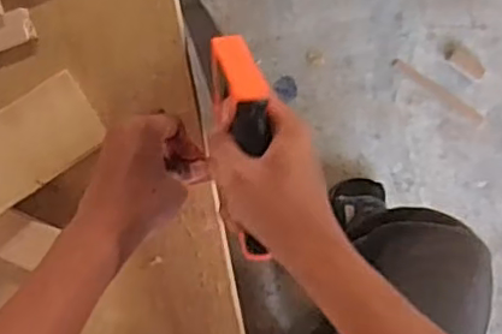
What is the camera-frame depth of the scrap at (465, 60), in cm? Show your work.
Opposite edges: (450, 49), (483, 76)
Real size across the view: about 8.1 cm
Apparent size = sqrt((483 - 450)^2 + (76 - 49)^2) = 43 px
Focal length: about 690 px
Distance = focal length * real size / apparent size = 690 * 8.1 / 43 = 130.0 cm
